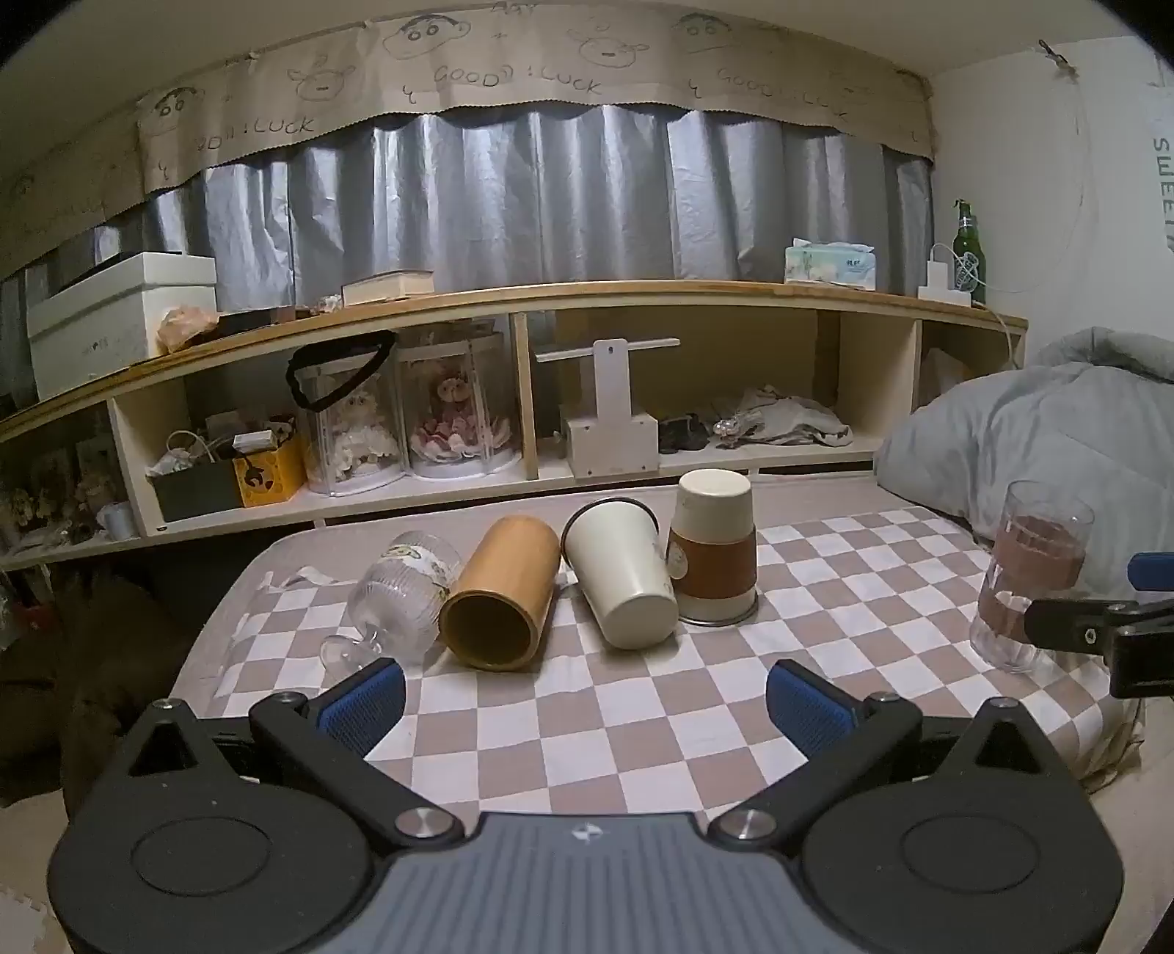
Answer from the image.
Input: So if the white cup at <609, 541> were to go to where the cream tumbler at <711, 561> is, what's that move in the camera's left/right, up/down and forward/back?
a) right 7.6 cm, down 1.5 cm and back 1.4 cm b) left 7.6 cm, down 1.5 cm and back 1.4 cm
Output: a)
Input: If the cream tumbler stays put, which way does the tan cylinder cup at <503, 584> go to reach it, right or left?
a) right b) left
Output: a)
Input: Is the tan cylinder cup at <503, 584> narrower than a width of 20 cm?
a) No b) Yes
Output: b)
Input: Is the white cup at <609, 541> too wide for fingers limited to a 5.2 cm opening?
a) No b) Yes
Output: b)
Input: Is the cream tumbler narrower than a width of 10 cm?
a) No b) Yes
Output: b)
